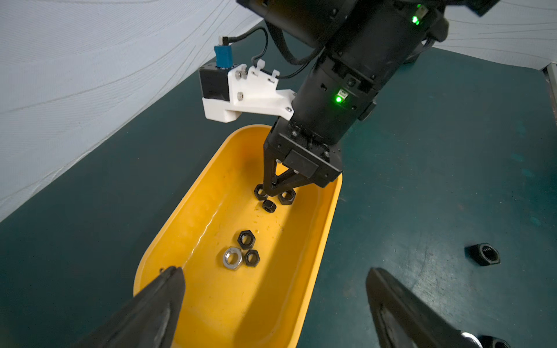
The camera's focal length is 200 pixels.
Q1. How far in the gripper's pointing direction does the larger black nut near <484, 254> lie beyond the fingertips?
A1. Approximately 11.4 centimeters.

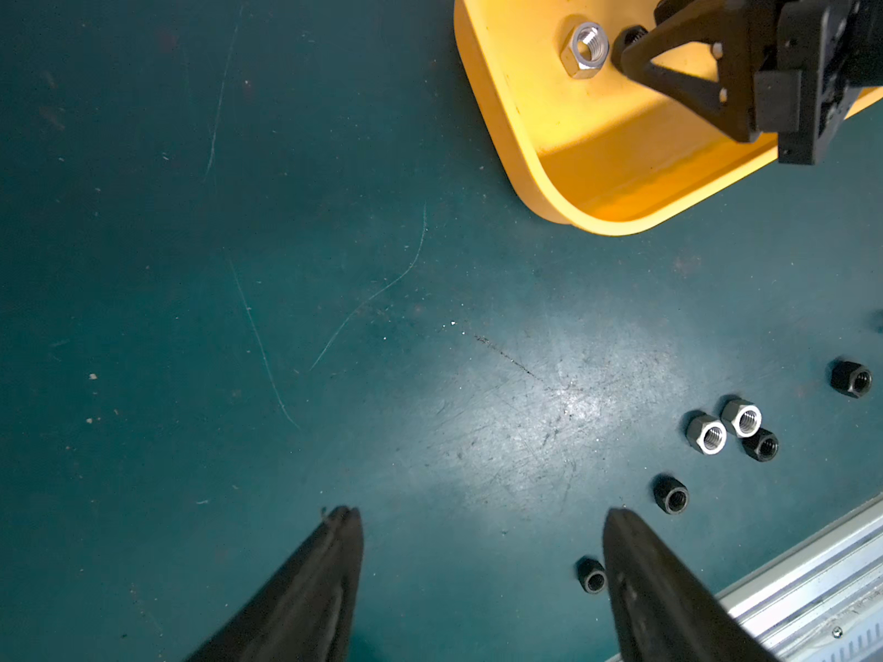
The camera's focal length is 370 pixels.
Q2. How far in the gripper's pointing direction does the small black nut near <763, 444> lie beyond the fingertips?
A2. Approximately 15.7 centimeters.

